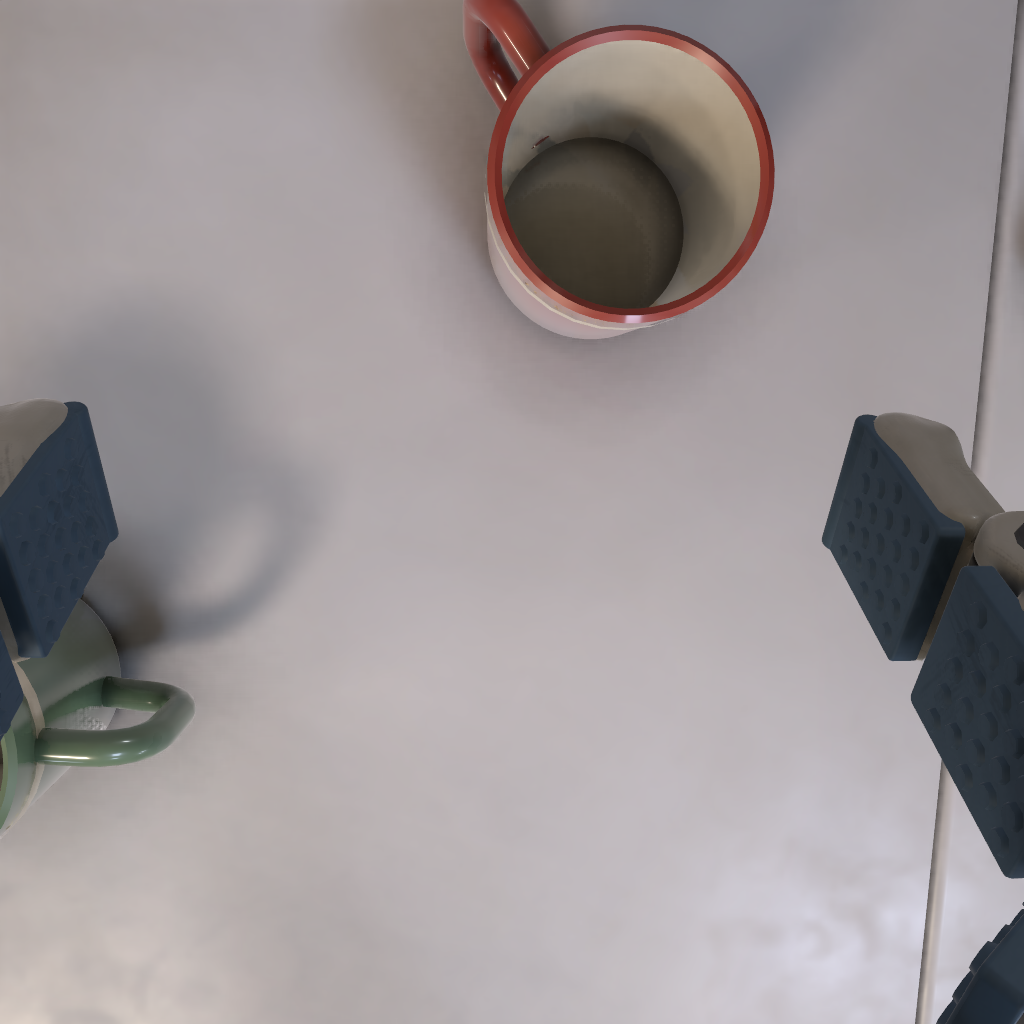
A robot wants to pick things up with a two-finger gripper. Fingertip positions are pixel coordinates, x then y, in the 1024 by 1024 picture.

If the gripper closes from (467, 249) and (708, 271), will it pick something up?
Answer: Yes

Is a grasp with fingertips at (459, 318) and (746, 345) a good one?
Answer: No

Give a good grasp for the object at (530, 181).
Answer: [[467, 238], [707, 268]]

